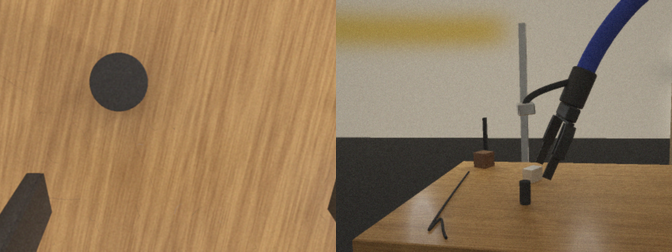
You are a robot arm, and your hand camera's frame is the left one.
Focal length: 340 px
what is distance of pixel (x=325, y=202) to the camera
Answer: 0.201 m
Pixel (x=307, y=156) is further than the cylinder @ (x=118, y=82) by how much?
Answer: 0.060 m
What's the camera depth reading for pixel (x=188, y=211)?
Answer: 0.196 m
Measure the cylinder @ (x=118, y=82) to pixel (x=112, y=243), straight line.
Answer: 0.103 m
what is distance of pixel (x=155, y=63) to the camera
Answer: 0.188 m
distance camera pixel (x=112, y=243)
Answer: 0.194 m
